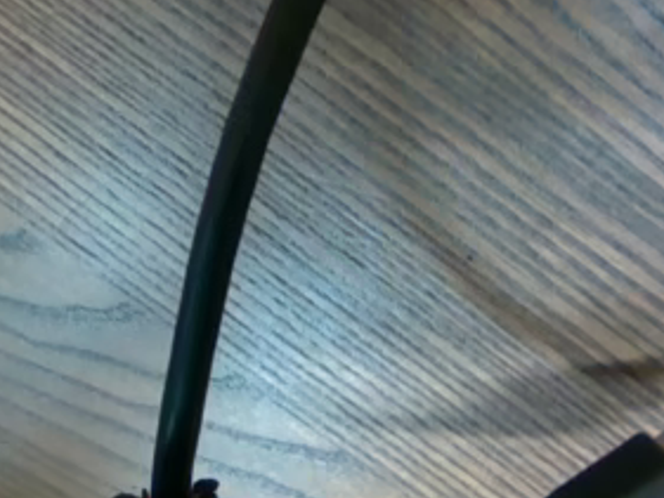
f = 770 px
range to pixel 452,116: 15.1 cm
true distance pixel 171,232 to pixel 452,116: 6.4 cm
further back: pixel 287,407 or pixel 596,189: pixel 287,407
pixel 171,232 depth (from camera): 17.0 cm
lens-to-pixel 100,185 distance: 16.7 cm
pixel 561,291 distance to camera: 16.4 cm
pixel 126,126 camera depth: 15.9 cm
